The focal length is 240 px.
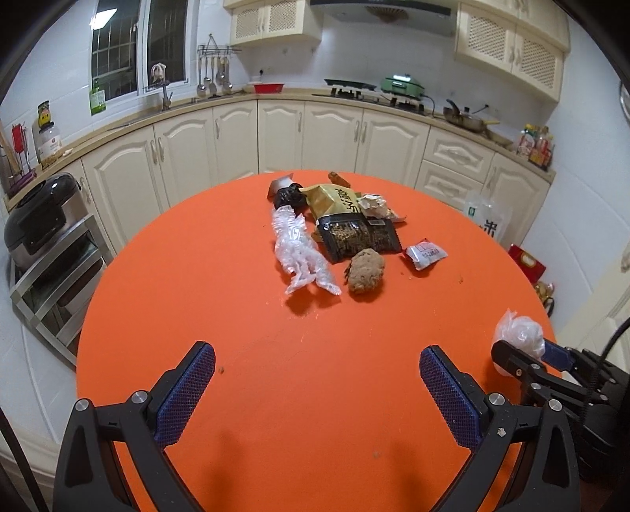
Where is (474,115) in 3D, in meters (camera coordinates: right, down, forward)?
(1.186, -1.210, 1.308)

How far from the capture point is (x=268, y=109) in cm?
157.3

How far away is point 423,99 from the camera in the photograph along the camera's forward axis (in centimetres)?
144.1

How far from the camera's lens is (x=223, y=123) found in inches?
56.51

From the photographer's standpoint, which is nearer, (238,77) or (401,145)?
(401,145)

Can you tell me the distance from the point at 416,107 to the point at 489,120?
2.020ft

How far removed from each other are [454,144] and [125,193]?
6.282 ft

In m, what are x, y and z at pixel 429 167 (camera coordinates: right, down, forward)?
(0.709, -0.679, 1.358)

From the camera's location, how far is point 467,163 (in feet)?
3.950

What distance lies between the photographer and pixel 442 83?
1280mm

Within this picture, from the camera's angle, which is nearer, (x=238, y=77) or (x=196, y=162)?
(x=196, y=162)

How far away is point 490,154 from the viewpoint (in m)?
1.093

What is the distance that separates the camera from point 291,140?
66.16 inches

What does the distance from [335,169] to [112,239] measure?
5.051 ft

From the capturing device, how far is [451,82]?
4.063 feet

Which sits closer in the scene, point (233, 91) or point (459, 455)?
point (459, 455)

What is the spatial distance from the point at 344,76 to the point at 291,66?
53.6 cm
